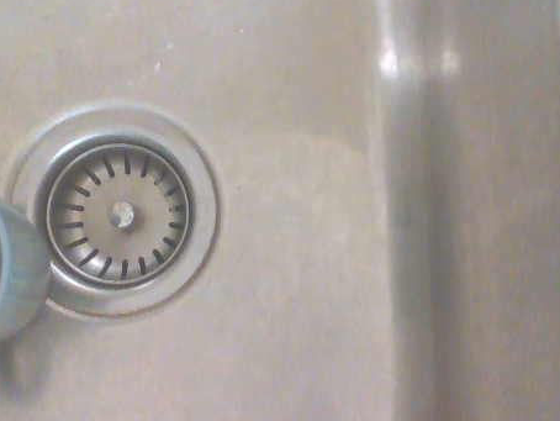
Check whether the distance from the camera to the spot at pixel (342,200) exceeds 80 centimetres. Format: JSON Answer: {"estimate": false}
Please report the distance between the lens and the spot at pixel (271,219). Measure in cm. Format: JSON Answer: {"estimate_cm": 37.5}
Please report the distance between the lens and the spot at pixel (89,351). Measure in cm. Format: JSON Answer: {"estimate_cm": 36.9}
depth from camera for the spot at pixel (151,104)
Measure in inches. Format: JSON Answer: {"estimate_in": 15.0}
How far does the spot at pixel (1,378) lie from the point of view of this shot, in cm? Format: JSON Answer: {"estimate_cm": 36.8}
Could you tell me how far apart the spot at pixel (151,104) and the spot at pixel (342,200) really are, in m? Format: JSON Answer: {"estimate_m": 0.109}
